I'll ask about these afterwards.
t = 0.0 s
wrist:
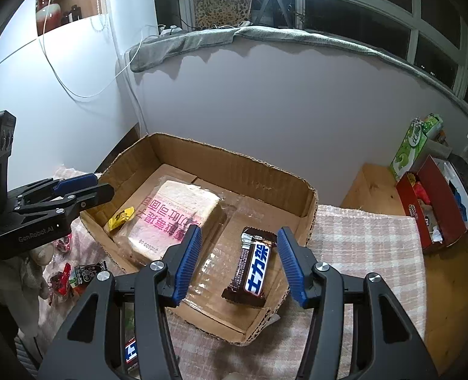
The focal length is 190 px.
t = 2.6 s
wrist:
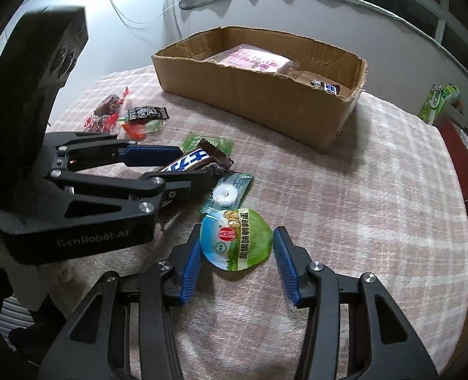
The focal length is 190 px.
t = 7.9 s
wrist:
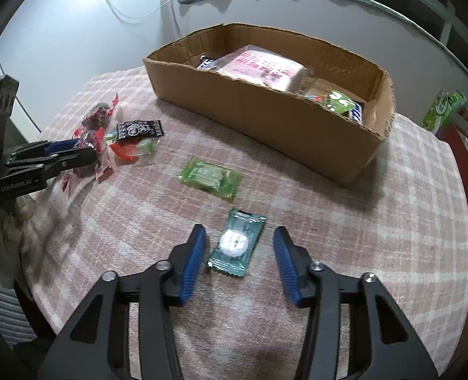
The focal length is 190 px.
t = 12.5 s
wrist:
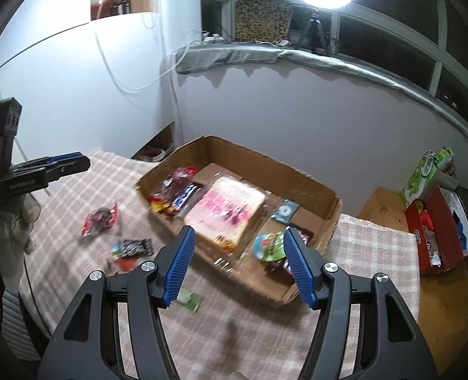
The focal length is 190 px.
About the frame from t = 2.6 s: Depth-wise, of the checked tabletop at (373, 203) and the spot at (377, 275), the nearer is the spot at (377, 275).
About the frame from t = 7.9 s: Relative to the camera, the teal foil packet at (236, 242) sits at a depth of 118 mm.
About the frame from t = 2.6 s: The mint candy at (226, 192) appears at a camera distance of 141 mm.
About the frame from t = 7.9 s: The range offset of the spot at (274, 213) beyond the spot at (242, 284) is 23 mm.
